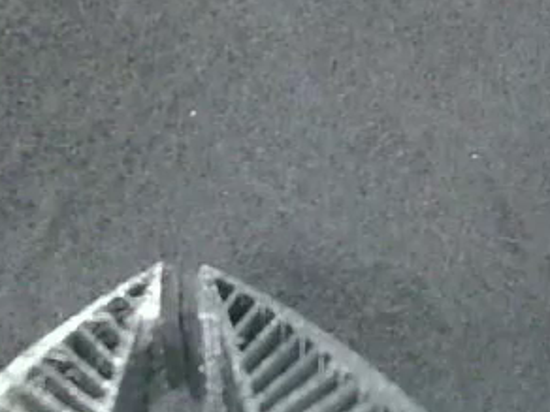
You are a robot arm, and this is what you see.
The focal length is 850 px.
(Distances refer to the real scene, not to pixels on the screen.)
Any idea how far pixel [428, 100] is from pixel [223, 236]?
5.0 centimetres
Are the camera and pixel [162, 192] less than 8.6 centimetres apart? Reply YES or NO.
NO
How far is pixel [63, 68] located from pixel [97, 243]?
3.3 centimetres
Could you estimate how far pixel [258, 113] is from the camera?
16.2 centimetres
